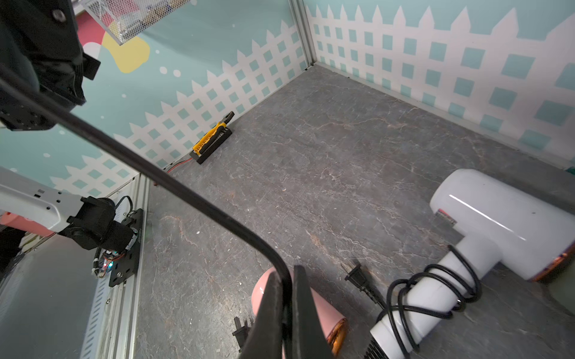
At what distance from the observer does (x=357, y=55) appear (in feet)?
1.864

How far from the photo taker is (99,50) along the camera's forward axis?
53.7cm

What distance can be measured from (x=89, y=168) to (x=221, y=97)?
1.627 ft

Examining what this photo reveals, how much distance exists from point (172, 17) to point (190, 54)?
9.2 cm

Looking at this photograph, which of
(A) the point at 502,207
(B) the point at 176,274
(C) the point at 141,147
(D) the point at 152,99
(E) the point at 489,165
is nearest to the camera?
(A) the point at 502,207

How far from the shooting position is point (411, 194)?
1.091 feet

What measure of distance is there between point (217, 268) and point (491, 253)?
404 millimetres

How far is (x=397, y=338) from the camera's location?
0.665 ft

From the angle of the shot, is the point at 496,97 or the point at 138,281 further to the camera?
the point at 138,281

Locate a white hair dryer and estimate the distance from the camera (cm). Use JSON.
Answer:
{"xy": [485, 223], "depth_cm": 22.2}

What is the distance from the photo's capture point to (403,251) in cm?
28.9

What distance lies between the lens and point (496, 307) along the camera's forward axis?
22.3 centimetres

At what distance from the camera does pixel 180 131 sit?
736mm

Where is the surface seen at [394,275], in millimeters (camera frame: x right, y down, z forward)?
(154, 131, 277)

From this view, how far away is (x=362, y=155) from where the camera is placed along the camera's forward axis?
1.361ft

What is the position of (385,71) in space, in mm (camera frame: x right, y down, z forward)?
(261, -242, 510)

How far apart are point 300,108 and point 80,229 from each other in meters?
0.586
